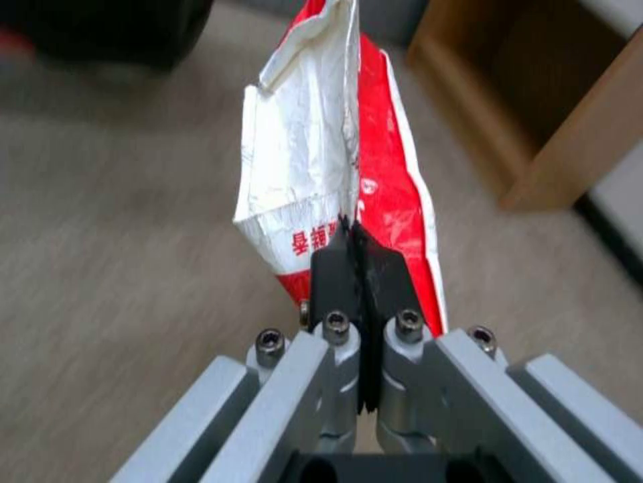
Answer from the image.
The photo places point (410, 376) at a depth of 9.0 cm.
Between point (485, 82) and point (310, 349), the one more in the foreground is point (310, 349).
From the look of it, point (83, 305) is 27.5 cm from the camera.
